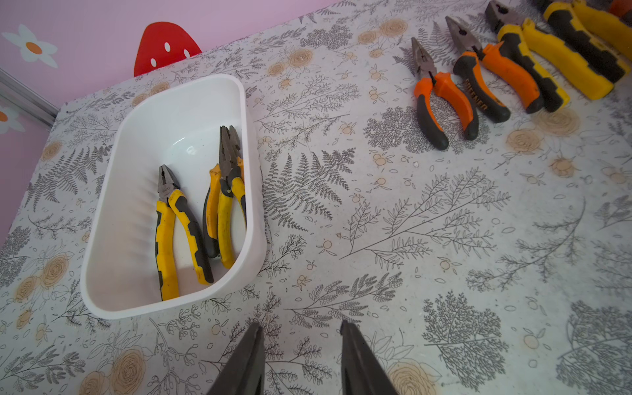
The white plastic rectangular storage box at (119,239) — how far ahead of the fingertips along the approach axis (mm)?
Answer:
127 mm in the pointing direction.
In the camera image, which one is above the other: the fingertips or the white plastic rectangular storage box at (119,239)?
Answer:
In the camera image, the white plastic rectangular storage box at (119,239) is above the fingertips.
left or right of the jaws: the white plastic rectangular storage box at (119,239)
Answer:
Left for the white plastic rectangular storage box at (119,239).
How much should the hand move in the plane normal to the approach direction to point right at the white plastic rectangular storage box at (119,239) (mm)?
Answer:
The alignment correction needed for the white plastic rectangular storage box at (119,239) in the gripper's frame is 194 mm to the left and 45 mm down.
